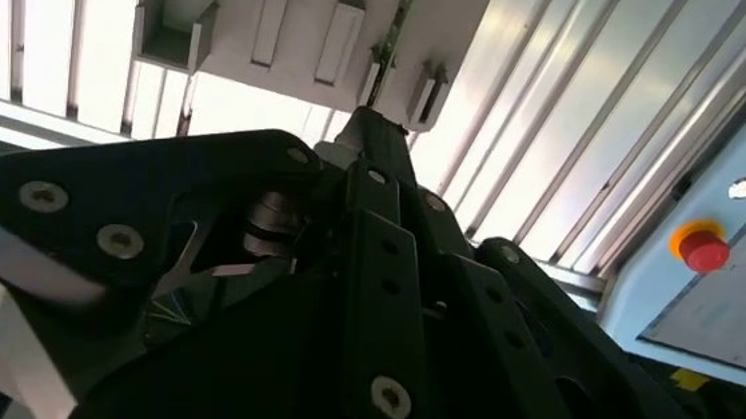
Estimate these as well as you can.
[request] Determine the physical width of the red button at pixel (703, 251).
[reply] Somewhere near 1.2 inches.
